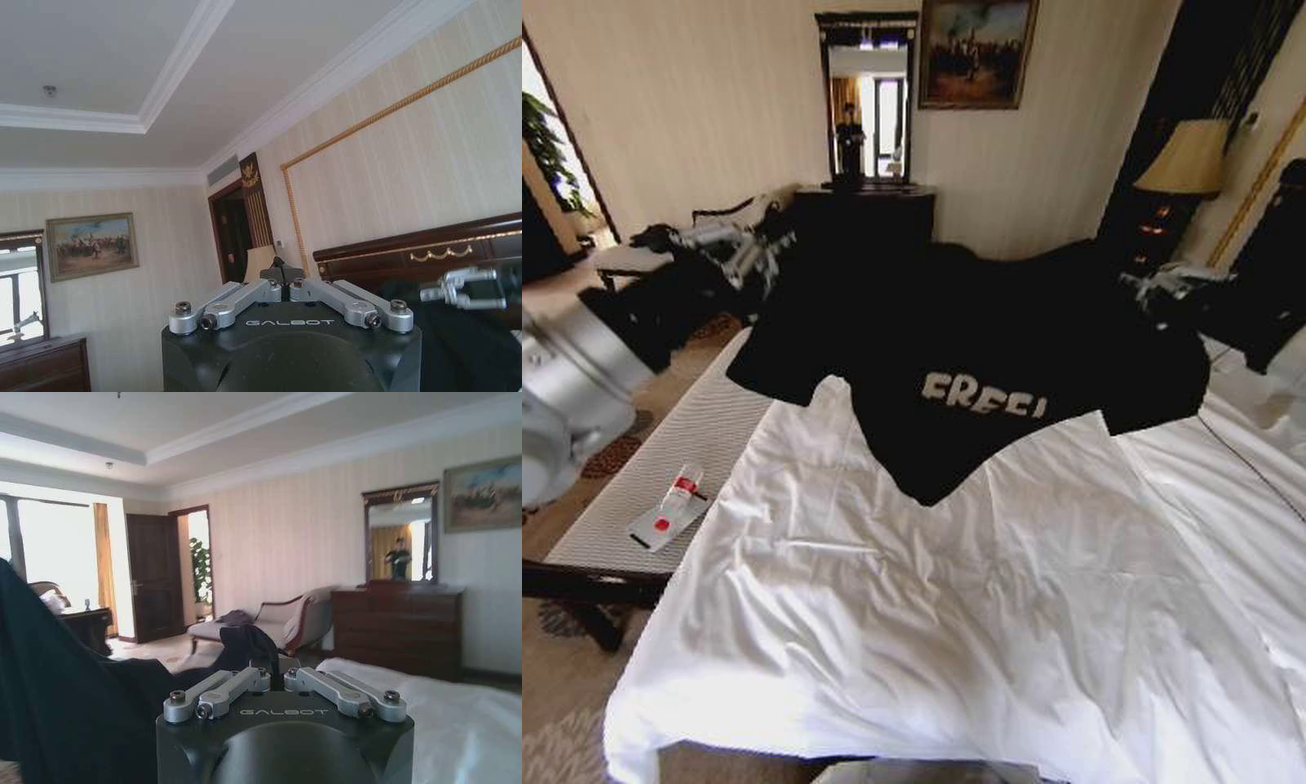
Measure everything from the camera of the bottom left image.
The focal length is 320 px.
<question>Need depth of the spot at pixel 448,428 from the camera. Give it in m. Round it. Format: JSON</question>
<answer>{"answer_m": 2.8}</answer>
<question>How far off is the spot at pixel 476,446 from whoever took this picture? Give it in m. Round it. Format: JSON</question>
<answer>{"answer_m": 2.7}</answer>
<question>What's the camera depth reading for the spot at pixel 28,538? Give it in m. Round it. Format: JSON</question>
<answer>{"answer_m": 4.0}</answer>
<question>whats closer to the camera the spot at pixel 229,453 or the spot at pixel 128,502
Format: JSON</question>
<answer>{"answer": "spot at pixel 229,453"}</answer>
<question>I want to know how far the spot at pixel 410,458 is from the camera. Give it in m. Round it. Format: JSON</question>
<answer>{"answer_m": 3.0}</answer>
